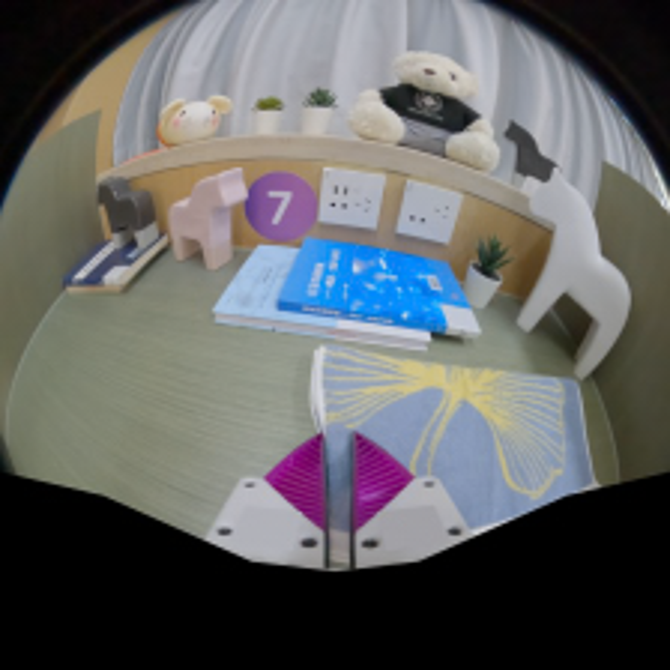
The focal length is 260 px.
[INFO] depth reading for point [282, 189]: 343 millimeters
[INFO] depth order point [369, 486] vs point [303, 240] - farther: point [303, 240]
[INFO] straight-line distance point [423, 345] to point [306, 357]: 129 millimeters
